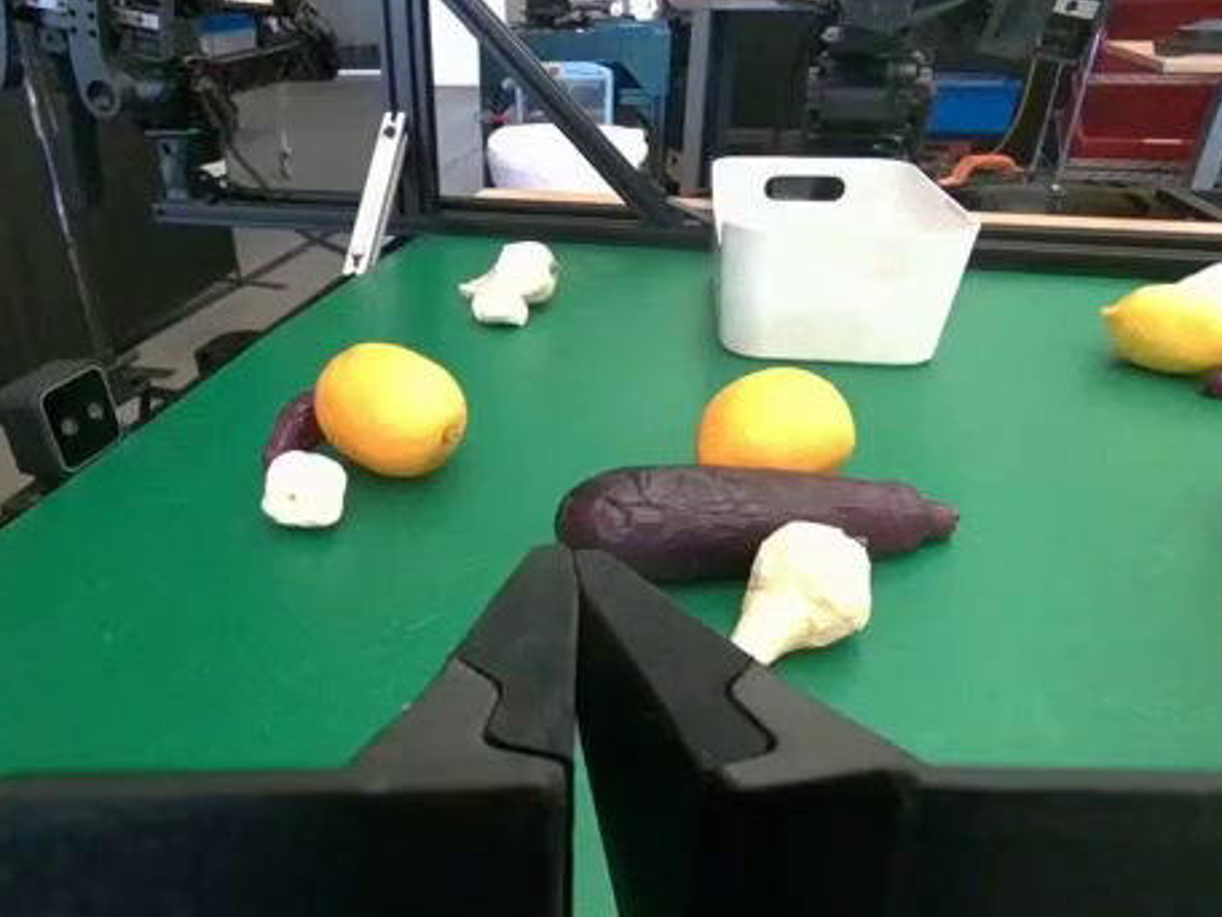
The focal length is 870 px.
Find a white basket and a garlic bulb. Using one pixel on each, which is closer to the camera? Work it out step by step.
White basket: pixel (842, 264), depth ≈ 47.5 cm
Garlic bulb: pixel (805, 599), depth ≈ 28.3 cm
Compare the depths: 28.3 < 47.5
Answer: garlic bulb
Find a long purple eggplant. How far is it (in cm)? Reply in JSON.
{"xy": [687, 518], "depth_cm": 31.7}
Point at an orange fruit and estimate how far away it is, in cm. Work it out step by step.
Position in the image: (389, 398)
Edges: (320, 375), (457, 443)
Span in pixels = √((457 - 320)² + (443 - 375)²) = 153 px
True span ≈ 7.0 cm
Distance from the camera = focal length · true span / span in pixels = 870 · 7.0 / 153 = 39.8 cm
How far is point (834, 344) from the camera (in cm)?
49.9
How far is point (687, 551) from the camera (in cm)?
31.8
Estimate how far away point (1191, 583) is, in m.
0.323
